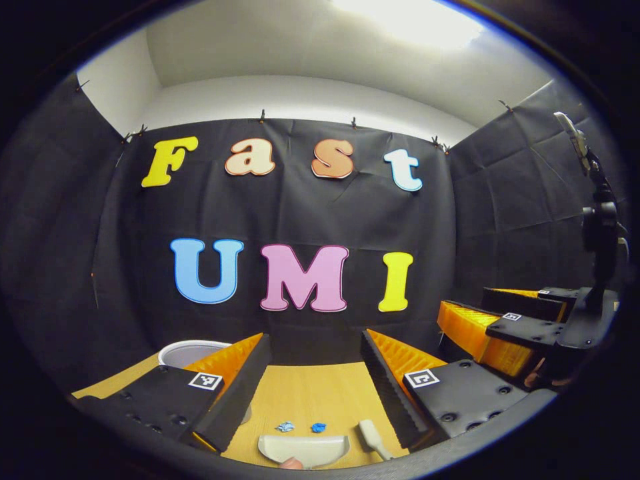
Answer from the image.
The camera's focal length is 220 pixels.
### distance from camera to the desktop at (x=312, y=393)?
20.4 inches.

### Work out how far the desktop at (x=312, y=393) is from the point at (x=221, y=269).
23.8 inches.

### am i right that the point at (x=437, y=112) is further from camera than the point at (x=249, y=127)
Yes.

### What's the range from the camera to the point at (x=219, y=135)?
33.5 inches.

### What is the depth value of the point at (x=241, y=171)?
32.8 inches.

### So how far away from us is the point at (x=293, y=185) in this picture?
33.7 inches.

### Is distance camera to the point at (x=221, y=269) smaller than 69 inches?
Yes.

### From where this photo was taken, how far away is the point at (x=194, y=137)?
32.6 inches.

